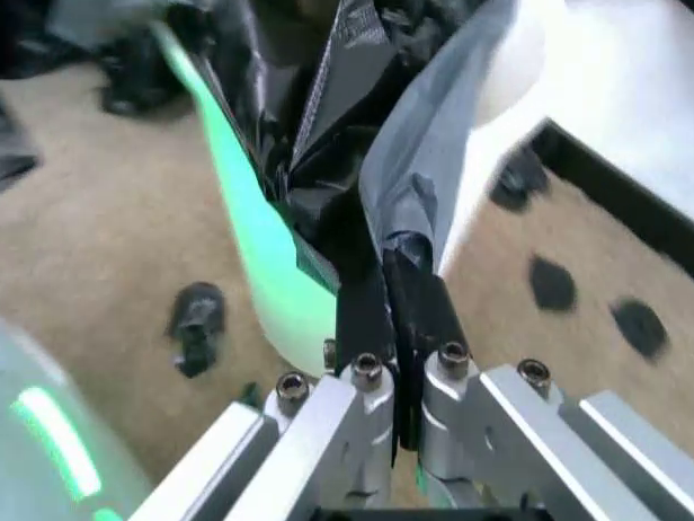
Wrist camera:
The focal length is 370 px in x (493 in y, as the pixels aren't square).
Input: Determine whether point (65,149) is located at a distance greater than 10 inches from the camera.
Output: Yep.
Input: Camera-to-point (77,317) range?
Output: Close to 15.9 inches.
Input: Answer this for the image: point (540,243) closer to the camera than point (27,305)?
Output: Nope.
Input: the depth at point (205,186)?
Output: 19.5 inches from the camera.
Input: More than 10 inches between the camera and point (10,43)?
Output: Yep.
